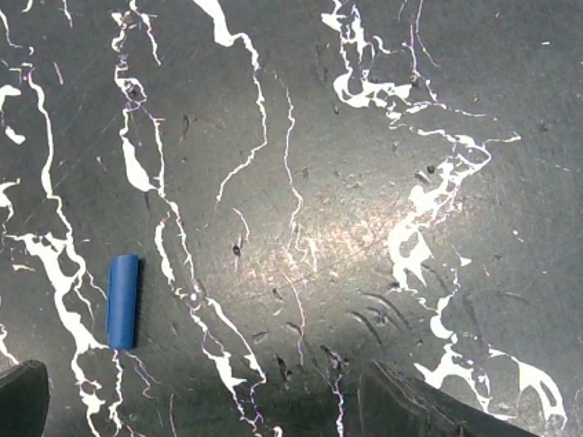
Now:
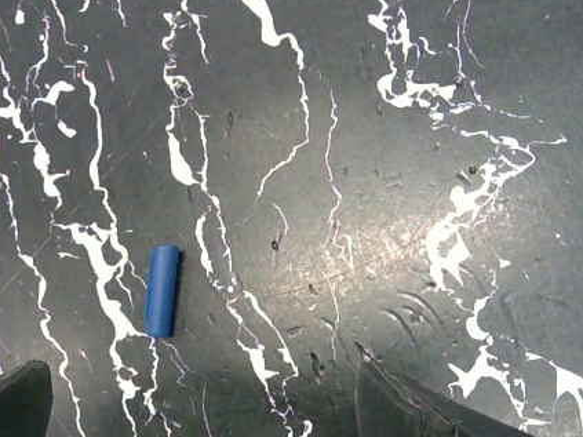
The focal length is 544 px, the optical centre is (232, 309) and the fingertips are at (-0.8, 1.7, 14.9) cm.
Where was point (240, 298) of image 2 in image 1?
[203, 305]
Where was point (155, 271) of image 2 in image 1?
[115, 281]
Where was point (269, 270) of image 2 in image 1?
[232, 276]
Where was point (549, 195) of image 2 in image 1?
[505, 192]
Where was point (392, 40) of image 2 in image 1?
[346, 39]
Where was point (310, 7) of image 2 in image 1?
[263, 6]
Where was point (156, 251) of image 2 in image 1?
[115, 261]
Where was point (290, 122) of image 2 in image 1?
[247, 124]
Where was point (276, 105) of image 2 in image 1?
[232, 107]
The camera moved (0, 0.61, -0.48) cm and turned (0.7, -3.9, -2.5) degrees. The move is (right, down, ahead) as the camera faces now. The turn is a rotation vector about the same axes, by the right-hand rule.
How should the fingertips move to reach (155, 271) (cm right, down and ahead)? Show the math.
Same point in image 1: (115, 281)
Lens distortion: small
Without the rotation = (115, 281) rotated by (-0.7, 3.9, 2.5) degrees = (154, 284)
Parallax in y = 284 - 271 = 13 px
Pixels from centre = 284 - 309 = -25 px
Depth = (focal length * move down - pixels from centre * move ahead) / parallax = (544 * 0.61 - (-25) * (-0.48)) / 13 = (331.84 - 12) / 13 = 319.84 / 13 = 24.6 cm
Right of the camera = (x - centre x) * depth / focal length = (155 - 232) * 24.6 / 544 = -3.5 cm
Down from the camera = (y - centre y) * depth / focal length = (271 - 309) * 24.6 / 544 = -1.7 cm
From the fingertips = (right, down, depth) - fingertips = (-3.5, -1.7, 24.6) - (-0.8, 1.7, 14.9) = (-2.7, -3.4, 9.7) cm
Would the fingertips close on that exact spot? no
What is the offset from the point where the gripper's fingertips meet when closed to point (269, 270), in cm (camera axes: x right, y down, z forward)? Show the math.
Same point in image 1: (232, 276)
Lens distortion: small
Without the rotation = (232, 276) rotated by (-0.7, 3.9, 2.5) degrees = (270, 283)
Parallax in y = 283 - 270 = 13 px
Pixels from centre = 283 - 309 = -26 px
Depth = (focal length * move down - pixels from centre * move ahead) / parallax = (544 * 0.61 - (-26) * (-0.48)) / 13 = (331.84 - 12.48) / 13 = 319.36 / 13 = 24.6 cm
Right of the camera = (x - centre x) * depth / focal length = (269 - 232) * 24.6 / 544 = 1.7 cm
Down from the camera = (y - centre y) * depth / focal length = (270 - 309) * 24.6 / 544 = -1.8 cm
From the fingertips = (right, down, depth) - fingertips = (1.7, -1.8, 24.6) - (-0.8, 1.7, 14.9) = (2.5, -3.5, 9.7) cm
Would the fingertips close on that exact spot? no
